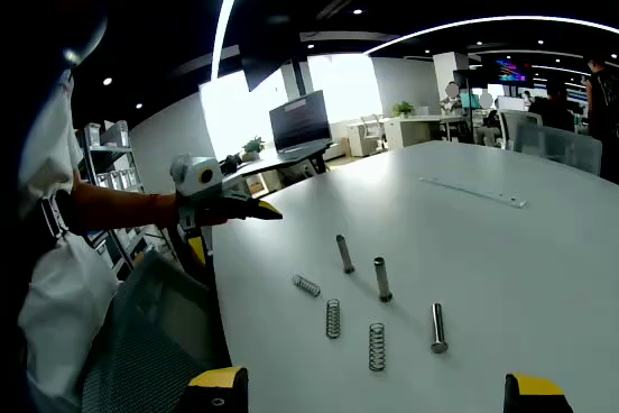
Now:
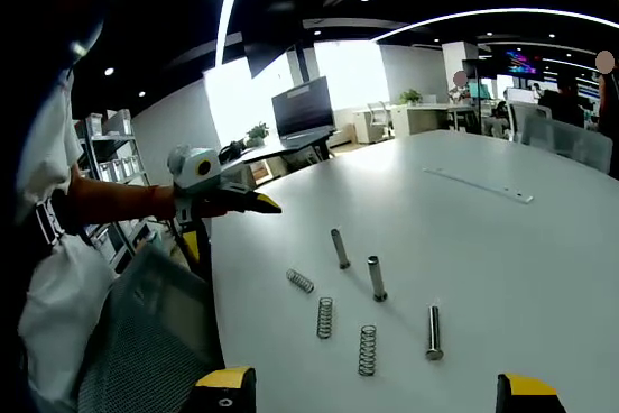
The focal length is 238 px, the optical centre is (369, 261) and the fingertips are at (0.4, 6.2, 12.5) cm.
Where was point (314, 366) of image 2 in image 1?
[324, 364]
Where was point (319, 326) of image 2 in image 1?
[327, 326]
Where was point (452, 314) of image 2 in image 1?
[454, 311]
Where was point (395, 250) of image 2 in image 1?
[395, 255]
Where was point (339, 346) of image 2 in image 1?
[347, 344]
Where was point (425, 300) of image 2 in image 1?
[429, 299]
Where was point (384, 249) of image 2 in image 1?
[385, 253]
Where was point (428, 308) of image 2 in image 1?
[431, 305]
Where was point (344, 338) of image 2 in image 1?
[352, 337]
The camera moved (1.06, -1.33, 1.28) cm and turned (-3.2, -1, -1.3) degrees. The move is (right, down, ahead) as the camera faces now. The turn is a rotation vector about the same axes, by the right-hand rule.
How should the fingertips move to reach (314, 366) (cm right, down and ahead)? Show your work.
Same point in image 1: (324, 364)
Lens distortion: small
Without the rotation = (324, 364) rotated by (3.2, 1, 1.3) degrees = (327, 347)
Shift in y = 347 - 366 = -19 px
Pixels from centre = 347 - 261 = 86 px
Depth = (focal length * move down - pixels from centre * move ahead) / shift = (238 * (-1.33) - 86 * 1.28) / (-19) = (-316.54 - 110.08) / (-19) = -426.62 / (-19) = 22.5 cm
Right of the camera ~ -5.7 cm
Down from the camera ~ 10.8 cm
From the fingertips = (right, down, depth) - fingertips = (-5.7, 10.8, 22.5) - (0.4, 6.2, 12.5) = (-6.1, 4.6, 10.0) cm
Would the fingertips close on that exact spot? no
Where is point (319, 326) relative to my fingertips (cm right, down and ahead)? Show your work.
Same point in image 1: (327, 326)
Lens distortion: small
Without the rotation = (327, 326) rotated by (3.2, 1, 1.3) degrees = (331, 311)
Shift in y = 311 - 326 = -15 px
Pixels from centre = 311 - 261 = 50 px
Depth = (focal length * move down - pixels from centre * move ahead) / shift = (238 * (-1.33) - 50 * 1.28) / (-15) = (-316.54 - 64) / (-15) = -380.54 / (-15) = 25.4 cm
Right of the camera ~ -5.6 cm
Down from the camera ~ 7.2 cm
From the fingertips = (right, down, depth) - fingertips = (-5.6, 7.2, 25.4) - (0.4, 6.2, 12.5) = (-6.0, 1.0, 12.9) cm
Would the fingertips close on that exact spot? no
